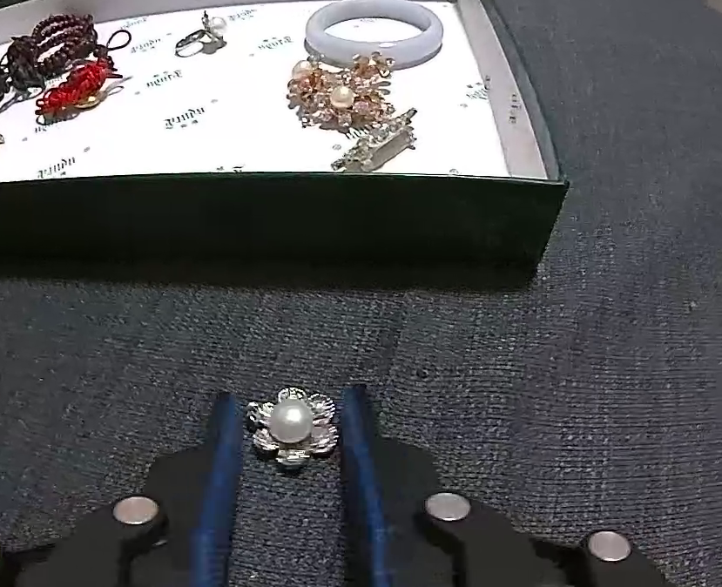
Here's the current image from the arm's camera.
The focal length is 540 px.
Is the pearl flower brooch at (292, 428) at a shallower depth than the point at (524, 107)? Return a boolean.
True
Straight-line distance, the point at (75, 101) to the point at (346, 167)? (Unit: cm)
13.8cm.
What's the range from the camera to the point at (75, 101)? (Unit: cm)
21.2cm.
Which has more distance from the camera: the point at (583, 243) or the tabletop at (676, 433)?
The point at (583, 243).
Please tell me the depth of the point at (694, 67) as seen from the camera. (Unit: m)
0.262m.
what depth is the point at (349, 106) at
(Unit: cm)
19.5cm.
